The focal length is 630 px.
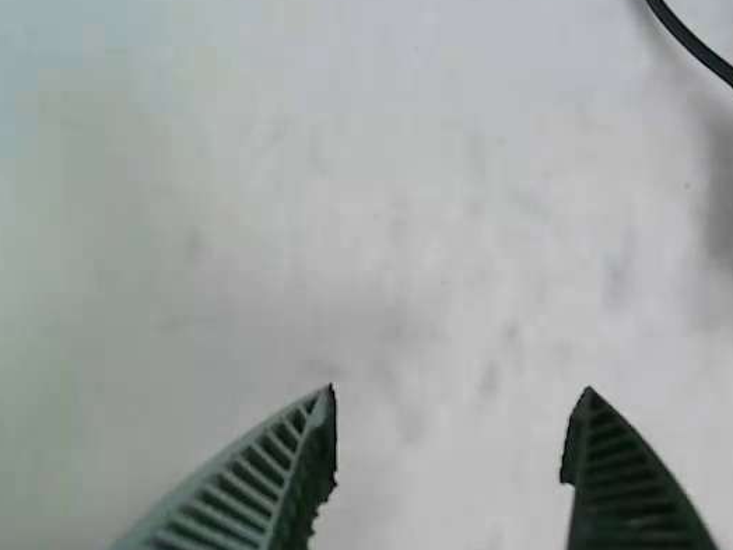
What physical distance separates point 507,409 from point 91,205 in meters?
0.140

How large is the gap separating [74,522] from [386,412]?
91 mm

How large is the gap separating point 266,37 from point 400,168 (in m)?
0.063

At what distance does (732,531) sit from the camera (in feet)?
0.509

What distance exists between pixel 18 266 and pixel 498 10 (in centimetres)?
16.8

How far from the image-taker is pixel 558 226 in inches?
7.26

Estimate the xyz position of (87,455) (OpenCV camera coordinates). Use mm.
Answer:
(-79, 51, 180)

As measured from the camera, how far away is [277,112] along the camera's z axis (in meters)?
0.200

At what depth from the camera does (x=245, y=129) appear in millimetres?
200

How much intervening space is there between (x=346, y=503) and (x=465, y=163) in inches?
4.12

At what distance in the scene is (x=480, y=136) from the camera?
0.636 ft

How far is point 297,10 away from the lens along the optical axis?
0.208 m

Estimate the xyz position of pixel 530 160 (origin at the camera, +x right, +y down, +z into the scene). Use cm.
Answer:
(4.9, -3.4, 19.0)

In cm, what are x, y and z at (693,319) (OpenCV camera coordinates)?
(9.0, 1.2, 17.3)

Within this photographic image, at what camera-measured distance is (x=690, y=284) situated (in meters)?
0.175

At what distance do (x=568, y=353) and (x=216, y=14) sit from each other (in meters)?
0.155

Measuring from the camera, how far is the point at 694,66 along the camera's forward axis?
0.184 m

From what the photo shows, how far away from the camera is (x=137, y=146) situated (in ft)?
0.663
